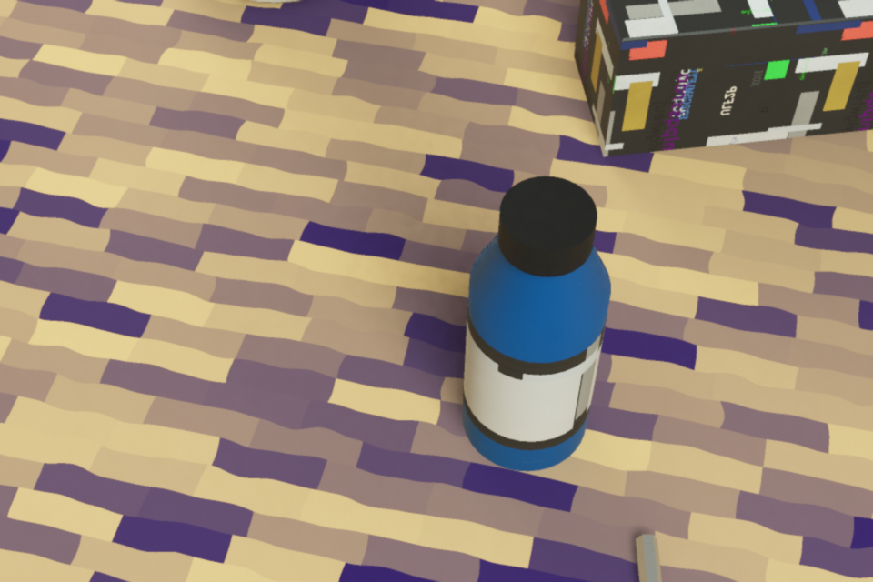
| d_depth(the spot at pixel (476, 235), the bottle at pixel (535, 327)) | 13 cm |
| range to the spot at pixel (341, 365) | 54 cm |
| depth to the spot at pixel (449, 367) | 54 cm |
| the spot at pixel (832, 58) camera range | 57 cm |
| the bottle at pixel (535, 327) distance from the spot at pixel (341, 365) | 12 cm |
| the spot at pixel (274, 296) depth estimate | 56 cm |
